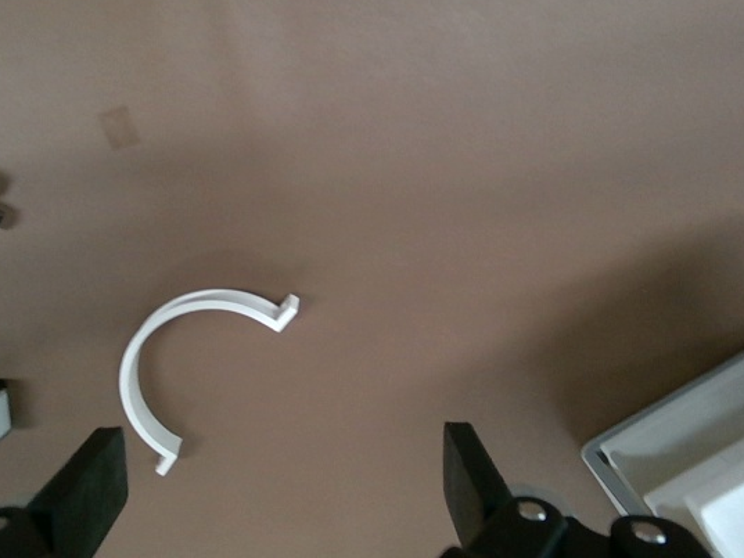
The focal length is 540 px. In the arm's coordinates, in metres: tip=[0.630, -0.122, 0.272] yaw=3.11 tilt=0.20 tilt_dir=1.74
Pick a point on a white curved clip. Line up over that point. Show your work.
White curved clip: at (276, 316)
Spot straight below the gripper: (293, 212)
Error right in the image ≈ -0.017 m
Error up in the image ≈ -0.083 m
Image right, in the arm's axes = (cos(yaw), sin(yaw)) = (cos(3.11), sin(3.11)) = (-1.000, 0.032)
Image up, in the arm's axes = (-sin(yaw), cos(yaw)) = (-0.032, -1.000)
Move = error right · image right + error up · image up = -0.017 · (-1.000, 0.032) + (-0.083) · (-0.032, -1.000) = (0.020, 0.082) m
Target = tip + move = (0.630, -0.122) + (0.020, 0.082) = (0.650, -0.040) m
Distance to move = √(0.020² + 0.082²) = 0.084 m
Lined up already (within 0.02 m)? 0.084 ≥ 0.02, so no
